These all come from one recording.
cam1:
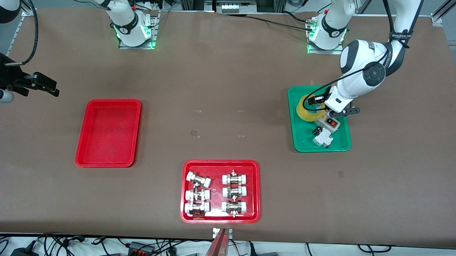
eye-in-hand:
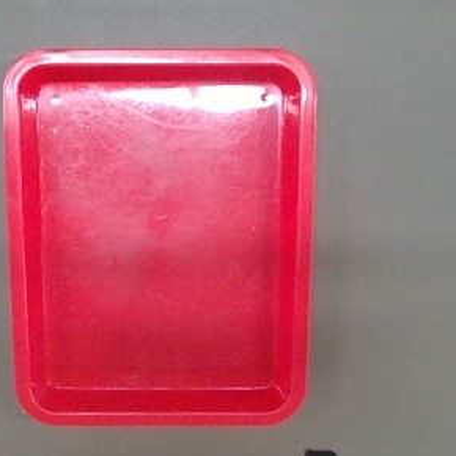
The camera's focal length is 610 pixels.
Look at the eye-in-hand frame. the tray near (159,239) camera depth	55.9 centimetres.
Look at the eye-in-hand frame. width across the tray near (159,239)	26.5 centimetres.
